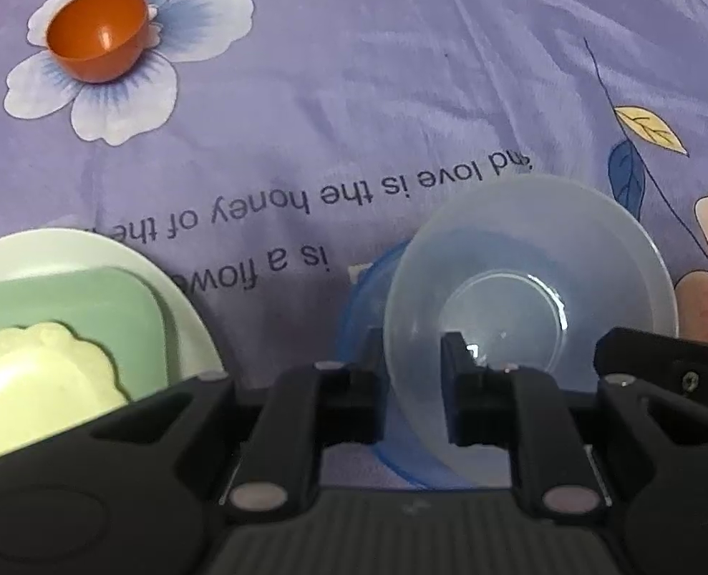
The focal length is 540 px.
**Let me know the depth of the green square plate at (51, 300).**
The depth is 21.8 cm.

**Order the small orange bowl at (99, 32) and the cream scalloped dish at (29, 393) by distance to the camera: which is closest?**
Pretty sure it's the cream scalloped dish.

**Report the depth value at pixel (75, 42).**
It's 26.7 cm away.

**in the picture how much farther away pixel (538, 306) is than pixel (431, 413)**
Estimated 2.2 cm.

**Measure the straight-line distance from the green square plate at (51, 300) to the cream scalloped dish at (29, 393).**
About 4.4 cm, straight-line.

